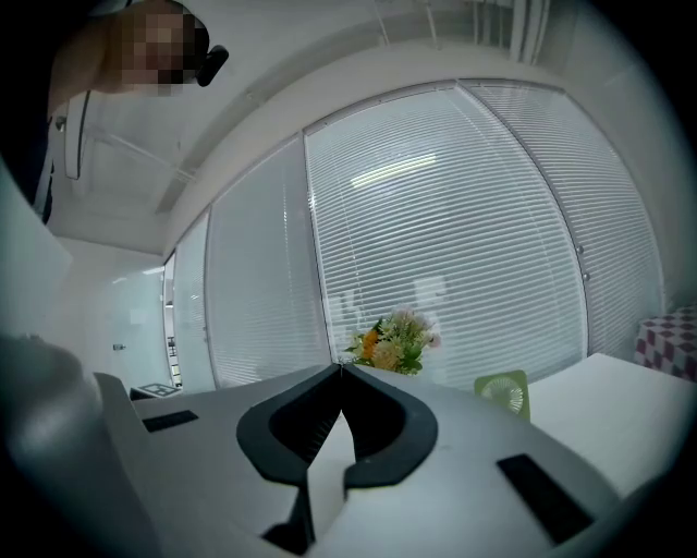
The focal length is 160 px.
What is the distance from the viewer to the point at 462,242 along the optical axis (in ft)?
1.597

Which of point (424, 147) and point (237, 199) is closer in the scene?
point (424, 147)

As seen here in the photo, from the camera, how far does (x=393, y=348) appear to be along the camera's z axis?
1.015 ft

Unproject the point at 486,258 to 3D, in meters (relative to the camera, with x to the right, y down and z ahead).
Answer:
(0.459, -0.076, 0.452)

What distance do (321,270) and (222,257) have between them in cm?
80.8

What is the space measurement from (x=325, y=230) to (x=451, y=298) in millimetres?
554

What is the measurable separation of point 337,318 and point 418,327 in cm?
35.2

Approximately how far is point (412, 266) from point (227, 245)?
113.2 centimetres

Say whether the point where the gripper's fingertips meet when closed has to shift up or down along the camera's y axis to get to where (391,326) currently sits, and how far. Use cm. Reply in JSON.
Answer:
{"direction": "down", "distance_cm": 4.5}

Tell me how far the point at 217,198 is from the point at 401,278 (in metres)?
1.586

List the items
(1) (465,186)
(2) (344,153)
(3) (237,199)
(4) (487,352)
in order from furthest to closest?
(3) (237,199)
(2) (344,153)
(1) (465,186)
(4) (487,352)

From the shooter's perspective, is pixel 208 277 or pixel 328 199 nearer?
pixel 328 199

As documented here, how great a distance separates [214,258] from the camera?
100.7cm

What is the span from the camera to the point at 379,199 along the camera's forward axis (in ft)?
1.997

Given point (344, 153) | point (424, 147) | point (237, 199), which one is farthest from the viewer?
point (237, 199)

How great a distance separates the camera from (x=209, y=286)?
3.275 ft

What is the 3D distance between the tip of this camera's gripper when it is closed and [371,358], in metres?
0.247

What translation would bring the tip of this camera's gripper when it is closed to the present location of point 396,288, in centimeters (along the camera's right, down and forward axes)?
(17.6, -3.0, 45.1)

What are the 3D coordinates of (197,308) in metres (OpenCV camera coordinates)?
(-1.216, 0.220, 1.049)

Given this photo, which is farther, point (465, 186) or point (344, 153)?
point (344, 153)

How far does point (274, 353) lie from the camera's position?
72.6 centimetres

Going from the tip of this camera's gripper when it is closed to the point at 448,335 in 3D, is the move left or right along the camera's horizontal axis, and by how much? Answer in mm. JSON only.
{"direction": "right", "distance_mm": 336}

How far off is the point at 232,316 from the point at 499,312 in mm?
1278

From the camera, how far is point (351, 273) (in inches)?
24.64

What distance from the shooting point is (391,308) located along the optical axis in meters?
0.557

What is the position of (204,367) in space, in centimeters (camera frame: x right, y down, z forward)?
(-114.6, 68.6, 97.2)

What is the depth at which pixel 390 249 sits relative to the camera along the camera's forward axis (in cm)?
57.9
